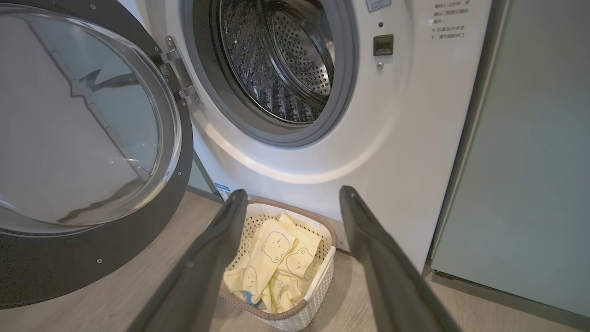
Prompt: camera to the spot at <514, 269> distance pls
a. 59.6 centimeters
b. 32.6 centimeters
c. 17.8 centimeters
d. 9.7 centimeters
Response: b.

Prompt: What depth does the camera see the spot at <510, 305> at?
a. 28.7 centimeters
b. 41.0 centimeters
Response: b.

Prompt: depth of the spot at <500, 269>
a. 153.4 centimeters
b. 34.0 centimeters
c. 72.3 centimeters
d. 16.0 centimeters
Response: b.

